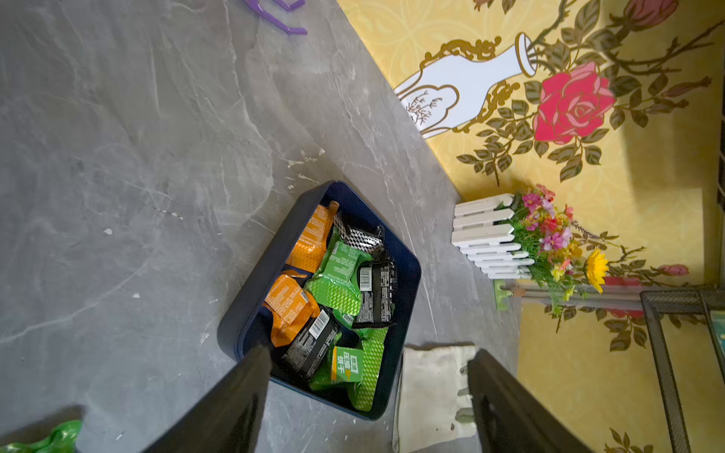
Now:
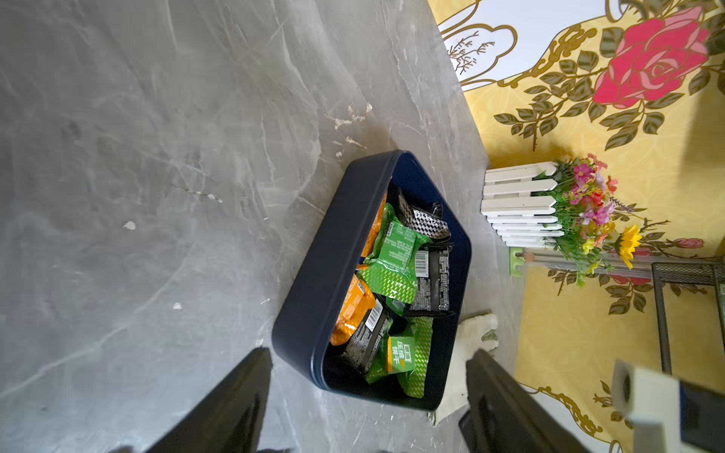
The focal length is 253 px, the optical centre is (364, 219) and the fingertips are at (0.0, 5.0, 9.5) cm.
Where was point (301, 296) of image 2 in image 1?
[242, 295]
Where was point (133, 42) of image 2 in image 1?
[129, 112]
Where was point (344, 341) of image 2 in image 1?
[286, 344]
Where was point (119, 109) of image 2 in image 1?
[113, 153]
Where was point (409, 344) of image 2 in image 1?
[357, 356]
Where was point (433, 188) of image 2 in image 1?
[371, 212]
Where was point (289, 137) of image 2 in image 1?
[244, 173]
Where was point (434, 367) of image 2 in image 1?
[385, 382]
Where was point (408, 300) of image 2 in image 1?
[353, 312]
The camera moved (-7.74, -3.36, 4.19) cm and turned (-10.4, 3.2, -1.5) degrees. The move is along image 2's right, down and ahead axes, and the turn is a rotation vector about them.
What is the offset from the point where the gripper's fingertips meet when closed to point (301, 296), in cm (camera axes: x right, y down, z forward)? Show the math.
Same point in image 1: (242, 295)
Lens distortion: small
Without the rotation = (242, 295) rotated by (10.4, -3.2, 1.5) degrees = (228, 245)
Shift in x = 228 - 301 = -73 px
Pixels from centre = 228 - 364 = -136 px
Depth = (focal length · move right - pixels from centre · move ahead) / shift = (253 · (-7.74) - (-136) · 4.19) / (-73) = (-1958.22 - (-569.84)) / (-73) = -1388.38 / (-73) = 19.0 cm
Right of the camera ≈ -4.7 cm
Down from the camera ≈ 5.4 cm
Offset = (right, down, depth) - fingertips = (-4.7, 5.4, 19.0) - (0.0, 5.0, 9.5) = (-4.7, 0.4, 9.5) cm
Between the fingers? no
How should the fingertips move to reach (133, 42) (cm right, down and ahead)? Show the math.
Same point in image 1: (129, 112)
Lens distortion: small
Without the rotation = (129, 112) rotated by (10.4, -3.2, 1.5) degrees = (77, 36)
Shift in x = 77 - 133 = -56 px
Pixels from centre = 77 - 364 = -287 px
Depth = (focal length · move right - pixels from centre · move ahead) / shift = (253 · (-7.74) - (-287) · 4.19) / (-56) = (-1958.22 - (-1202.53)) / (-56) = -755.69 / (-56) = 13.5 cm
Right of the camera ≈ -12.3 cm
Down from the camera ≈ -8.9 cm
Offset = (right, down, depth) - fingertips = (-12.3, -8.9, 13.5) - (0.0, 5.0, 9.5) = (-12.3, -13.9, 4.0) cm
Between the fingers? no
